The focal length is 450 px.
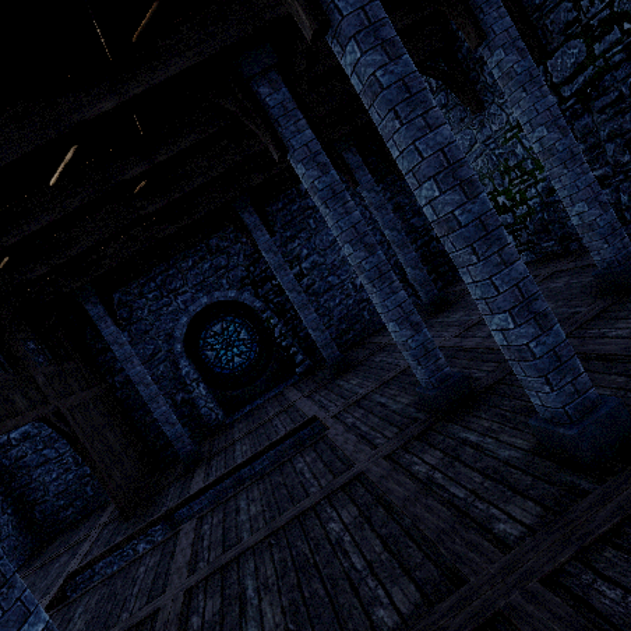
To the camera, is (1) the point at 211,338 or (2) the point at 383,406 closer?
(2) the point at 383,406

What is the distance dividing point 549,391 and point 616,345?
2.28 m

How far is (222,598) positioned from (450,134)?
16.9ft

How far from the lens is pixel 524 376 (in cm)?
394

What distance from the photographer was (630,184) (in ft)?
28.0

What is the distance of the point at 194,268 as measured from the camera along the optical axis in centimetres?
1427

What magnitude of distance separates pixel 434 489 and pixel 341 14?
171 inches

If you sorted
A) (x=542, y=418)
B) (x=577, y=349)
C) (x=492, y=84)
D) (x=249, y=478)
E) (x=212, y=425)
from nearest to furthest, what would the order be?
(x=542, y=418) → (x=577, y=349) → (x=249, y=478) → (x=492, y=84) → (x=212, y=425)

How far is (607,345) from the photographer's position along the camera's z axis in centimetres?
552

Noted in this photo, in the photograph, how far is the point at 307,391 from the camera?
12062mm

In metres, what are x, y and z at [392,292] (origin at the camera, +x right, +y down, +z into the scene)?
(1.02, -0.29, 6.10)

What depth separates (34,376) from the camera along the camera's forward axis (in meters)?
9.00

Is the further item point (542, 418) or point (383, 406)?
point (383, 406)

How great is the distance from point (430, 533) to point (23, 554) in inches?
517

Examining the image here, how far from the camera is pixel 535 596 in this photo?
9.37 ft

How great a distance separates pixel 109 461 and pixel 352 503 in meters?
7.35

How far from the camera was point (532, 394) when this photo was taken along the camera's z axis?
3.98 meters

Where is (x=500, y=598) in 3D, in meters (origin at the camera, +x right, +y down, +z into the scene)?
(1.22, 1.89, 2.97)

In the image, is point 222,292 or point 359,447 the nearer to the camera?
point 359,447

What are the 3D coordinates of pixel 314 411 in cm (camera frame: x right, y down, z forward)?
(-4, 215, 988)

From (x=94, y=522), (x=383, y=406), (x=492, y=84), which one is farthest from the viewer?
(x=94, y=522)

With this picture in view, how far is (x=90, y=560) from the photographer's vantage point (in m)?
8.58

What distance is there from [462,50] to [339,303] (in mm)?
7579
